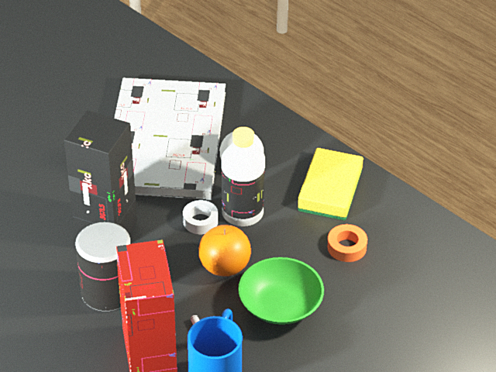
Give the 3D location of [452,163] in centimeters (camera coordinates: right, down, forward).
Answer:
(48.5, -5.4, 334.6)

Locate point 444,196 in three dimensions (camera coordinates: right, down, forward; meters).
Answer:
(0.456, 0.024, 3.267)

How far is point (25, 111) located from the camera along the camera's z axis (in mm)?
2257

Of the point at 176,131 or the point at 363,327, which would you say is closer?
the point at 363,327

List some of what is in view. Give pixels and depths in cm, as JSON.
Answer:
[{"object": "box", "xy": [147, 307], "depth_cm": 177.6}, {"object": "mug", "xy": [215, 344], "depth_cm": 188.9}]

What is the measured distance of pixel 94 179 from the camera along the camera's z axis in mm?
1952

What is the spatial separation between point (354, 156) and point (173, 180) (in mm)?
278

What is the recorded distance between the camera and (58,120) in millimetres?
2242

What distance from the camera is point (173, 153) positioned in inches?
85.22

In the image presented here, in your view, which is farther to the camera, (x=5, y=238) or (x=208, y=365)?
(x=5, y=238)

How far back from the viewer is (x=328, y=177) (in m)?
2.115

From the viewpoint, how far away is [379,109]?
11.409 ft

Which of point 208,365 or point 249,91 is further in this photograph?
point 249,91

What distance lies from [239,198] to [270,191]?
0.104 meters

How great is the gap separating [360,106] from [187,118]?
132.2 cm

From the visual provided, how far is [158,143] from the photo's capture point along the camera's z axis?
2179 mm

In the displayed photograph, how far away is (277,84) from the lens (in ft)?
11.612

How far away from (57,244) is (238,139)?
31.1 cm
